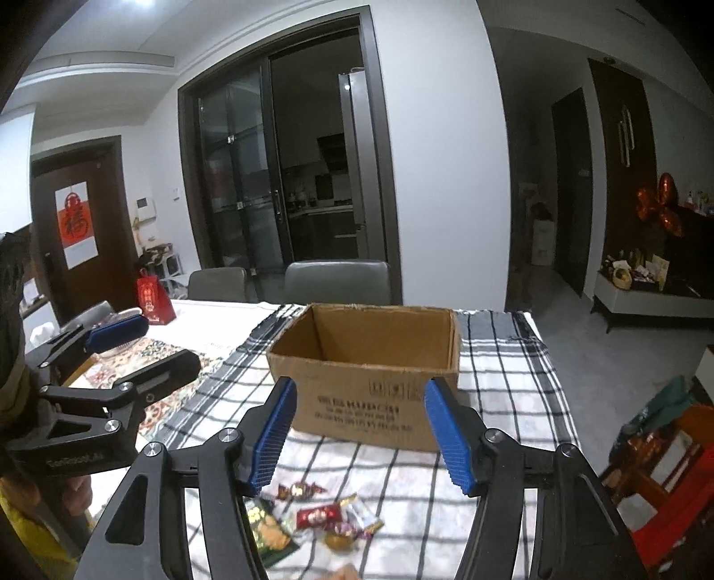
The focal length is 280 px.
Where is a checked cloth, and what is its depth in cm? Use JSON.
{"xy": [504, 401], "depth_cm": 38.8}
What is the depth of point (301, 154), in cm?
335.5
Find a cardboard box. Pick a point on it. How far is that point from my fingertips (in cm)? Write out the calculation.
Where the fingertips would meet: pixel (363, 383), depth ~ 12.9 cm
Cardboard box: pixel (366, 379), depth ~ 29.2 cm
Ahead = object depth - fingertip depth = 29.2 - 12.9 = 16.3 cm
Right of the fingertips ~ 0.5 cm
Down from the fingertips ~ 4.2 cm
Straight-line distance = sqrt(ahead**2 + right**2 + down**2) = sqrt(16.3**2 + 0.5**2 + 4.2**2) = 16.8 cm
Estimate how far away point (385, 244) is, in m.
1.489
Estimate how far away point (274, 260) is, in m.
1.851
